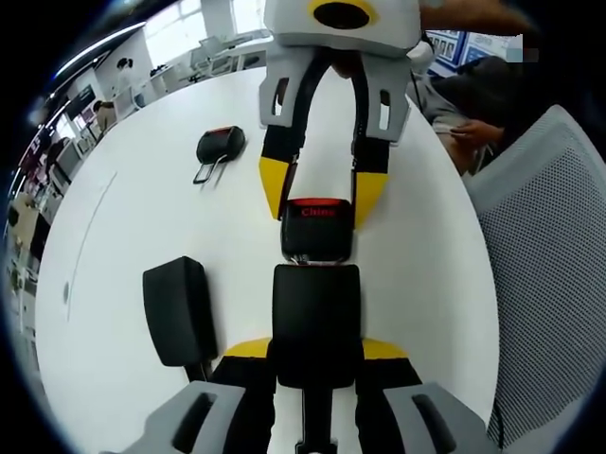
What's the depth of the spot at pixel (194,113) in this frame, in cm?

28 cm

What's the depth of the spot at pixel (182,170) in this frame, in cm?

20 cm

What's the depth of the spot at pixel (359,136) in this frame, in cm?

12 cm

What's the depth of the spot at pixel (395,348) in this frame, in cm?

8 cm

What's the depth of the spot at pixel (427,249) in this frame, in cm?

15 cm

What's the depth of the spot at pixel (451,251) in this frame, in cm?

15 cm

Please report the distance between the lens and the spot at pixel (353,404). In cm, please.

11 cm

What distance is there between the spot at pixel (451,251) and the spot at pixel (395,348), in cm?

12 cm

